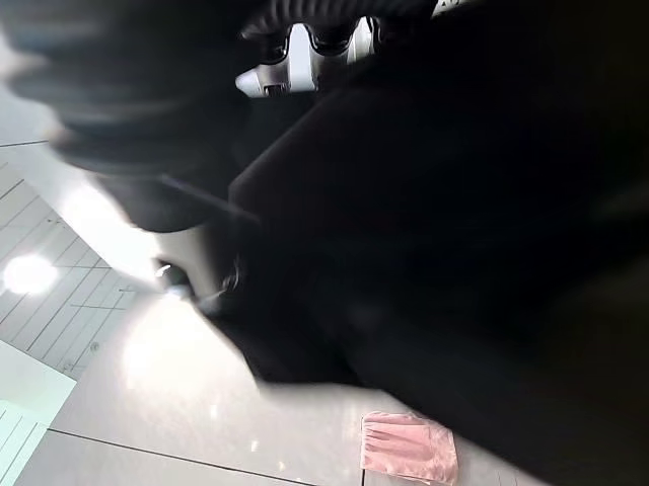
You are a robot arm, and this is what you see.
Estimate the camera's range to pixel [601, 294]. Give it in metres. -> roughly 0.101 m
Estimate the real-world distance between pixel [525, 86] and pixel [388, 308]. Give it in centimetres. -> roughly 8.2 cm
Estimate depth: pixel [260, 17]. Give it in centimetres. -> roughly 8.6 cm
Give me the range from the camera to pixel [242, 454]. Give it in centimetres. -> roughly 82.3 cm
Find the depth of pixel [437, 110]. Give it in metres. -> roughly 0.107 m
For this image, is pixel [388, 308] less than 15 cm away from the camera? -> yes
